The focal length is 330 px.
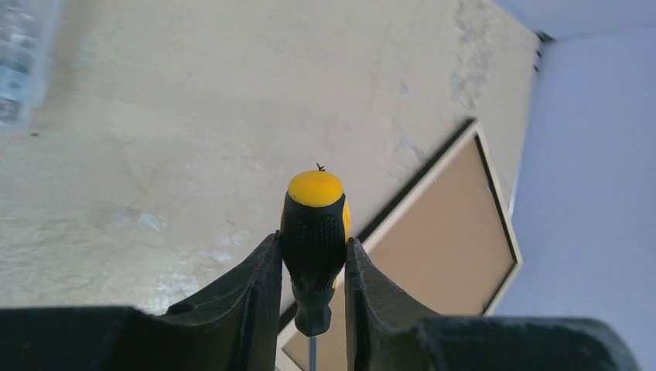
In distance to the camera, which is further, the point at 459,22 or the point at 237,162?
the point at 459,22

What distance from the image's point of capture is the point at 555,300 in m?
0.625

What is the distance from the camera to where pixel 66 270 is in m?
0.250

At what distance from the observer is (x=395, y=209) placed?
0.431 meters

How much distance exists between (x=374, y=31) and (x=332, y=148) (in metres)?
0.150

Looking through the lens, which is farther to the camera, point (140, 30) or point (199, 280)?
point (199, 280)

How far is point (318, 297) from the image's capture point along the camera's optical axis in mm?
149

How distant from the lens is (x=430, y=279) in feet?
1.632

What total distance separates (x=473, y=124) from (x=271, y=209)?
0.339 metres

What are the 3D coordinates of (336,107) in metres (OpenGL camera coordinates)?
(0.004, 0.092, -0.374)

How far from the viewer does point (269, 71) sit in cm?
32.3

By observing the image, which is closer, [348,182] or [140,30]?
[140,30]

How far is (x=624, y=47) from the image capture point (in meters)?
0.571

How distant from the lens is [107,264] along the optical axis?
0.265 m

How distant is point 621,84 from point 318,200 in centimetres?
70.3

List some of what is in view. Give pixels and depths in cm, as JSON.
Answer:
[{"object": "screwdriver", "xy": [315, 220], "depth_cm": 12.2}]

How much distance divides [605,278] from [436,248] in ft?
1.080

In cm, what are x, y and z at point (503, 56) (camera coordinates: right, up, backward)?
(28.9, 22.4, -55.6)
